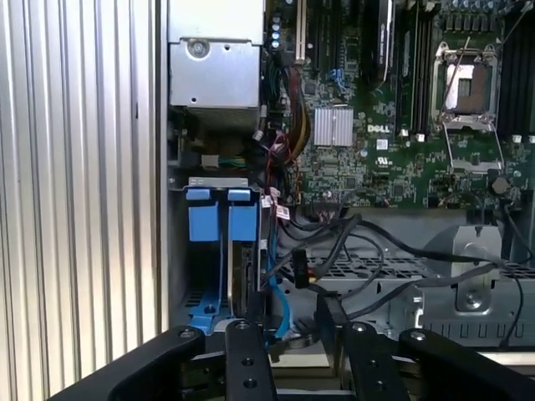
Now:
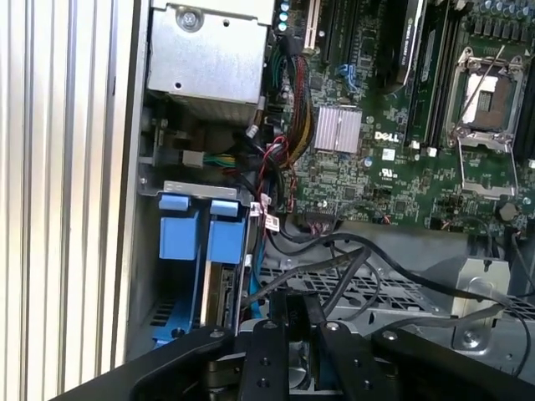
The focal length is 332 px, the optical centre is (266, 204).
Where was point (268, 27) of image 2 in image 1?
[260, 46]
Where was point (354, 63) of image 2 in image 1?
[342, 67]
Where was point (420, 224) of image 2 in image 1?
[418, 204]
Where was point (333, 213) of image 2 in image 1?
[338, 201]
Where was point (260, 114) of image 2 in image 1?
[263, 120]
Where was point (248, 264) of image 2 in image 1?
[264, 247]
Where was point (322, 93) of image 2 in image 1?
[316, 96]
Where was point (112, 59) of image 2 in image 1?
[133, 88]
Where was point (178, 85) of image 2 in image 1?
[194, 100]
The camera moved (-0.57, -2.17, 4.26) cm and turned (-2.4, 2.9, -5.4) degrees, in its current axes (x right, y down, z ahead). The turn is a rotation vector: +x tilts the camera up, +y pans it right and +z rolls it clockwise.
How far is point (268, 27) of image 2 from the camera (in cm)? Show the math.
Match in image 1: (260, 46)
Lens distortion: small
With the camera's turn undone = (260, 46) rotated by (2.4, -2.9, 5.4) degrees = (259, 28)
Parallax in x = 259 - 268 = -9 px, too small to triangulate
Estimated depth ≈ 18.5 cm
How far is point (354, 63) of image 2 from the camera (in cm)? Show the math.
Match in image 1: (342, 67)
Lens distortion: small
With the camera's turn undone = (342, 67) rotated by (2.4, -2.9, 5.4) degrees = (339, 59)
Parallax in x = 339 - 354 = -15 px
Pixels from centre = 339 - 266 = 73 px
Depth = (focal length * move right - pixels from centre * move ahead) / parallax = (332 * (-0.57) - 73 * 4.26) / (-15) = (-189.24 - 310.98) / (-15) = -500.22 / (-15) = 33.3 cm
